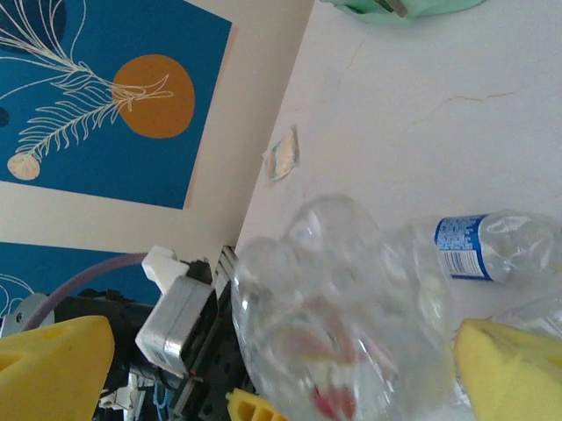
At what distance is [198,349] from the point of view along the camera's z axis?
21.0 cm

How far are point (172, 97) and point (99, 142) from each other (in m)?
0.167

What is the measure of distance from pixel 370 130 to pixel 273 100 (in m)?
0.364

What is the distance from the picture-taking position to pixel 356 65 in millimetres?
538

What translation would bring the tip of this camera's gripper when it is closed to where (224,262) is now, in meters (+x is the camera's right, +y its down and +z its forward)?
(-0.136, 0.095, 0.756)

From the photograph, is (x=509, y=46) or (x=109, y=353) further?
(x=509, y=46)

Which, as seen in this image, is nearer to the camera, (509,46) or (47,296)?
(47,296)

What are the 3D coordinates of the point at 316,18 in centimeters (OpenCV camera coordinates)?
(7.2, -37.3, 66.5)

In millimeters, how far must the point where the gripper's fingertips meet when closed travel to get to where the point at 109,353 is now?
49

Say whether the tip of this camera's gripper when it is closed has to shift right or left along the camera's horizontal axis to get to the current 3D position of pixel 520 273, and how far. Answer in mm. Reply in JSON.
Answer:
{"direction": "right", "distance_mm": 184}

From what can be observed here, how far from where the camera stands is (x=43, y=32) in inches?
22.66

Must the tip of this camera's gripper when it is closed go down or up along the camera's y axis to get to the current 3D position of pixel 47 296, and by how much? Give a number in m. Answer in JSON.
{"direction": "down", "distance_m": 0.022}

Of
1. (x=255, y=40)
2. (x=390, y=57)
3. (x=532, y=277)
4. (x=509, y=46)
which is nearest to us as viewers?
(x=532, y=277)

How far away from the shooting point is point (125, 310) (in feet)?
0.839

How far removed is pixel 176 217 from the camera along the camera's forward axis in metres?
0.791

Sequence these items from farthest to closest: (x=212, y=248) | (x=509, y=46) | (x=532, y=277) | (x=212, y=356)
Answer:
1. (x=212, y=248)
2. (x=509, y=46)
3. (x=532, y=277)
4. (x=212, y=356)

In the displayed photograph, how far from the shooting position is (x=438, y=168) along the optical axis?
1.258ft

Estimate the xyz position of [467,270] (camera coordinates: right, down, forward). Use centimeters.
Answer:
(15.9, 5.1, 29.0)

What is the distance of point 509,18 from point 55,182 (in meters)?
0.749

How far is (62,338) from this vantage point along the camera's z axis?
0.076m

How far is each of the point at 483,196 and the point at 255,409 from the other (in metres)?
0.285

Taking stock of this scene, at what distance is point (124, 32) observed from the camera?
0.623m

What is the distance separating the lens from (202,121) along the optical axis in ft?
2.424

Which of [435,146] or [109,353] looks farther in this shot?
[435,146]

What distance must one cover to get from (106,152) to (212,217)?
269mm

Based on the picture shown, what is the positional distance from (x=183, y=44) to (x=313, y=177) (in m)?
0.374

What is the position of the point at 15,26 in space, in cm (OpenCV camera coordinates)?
(-43.1, -30.0, 55.9)
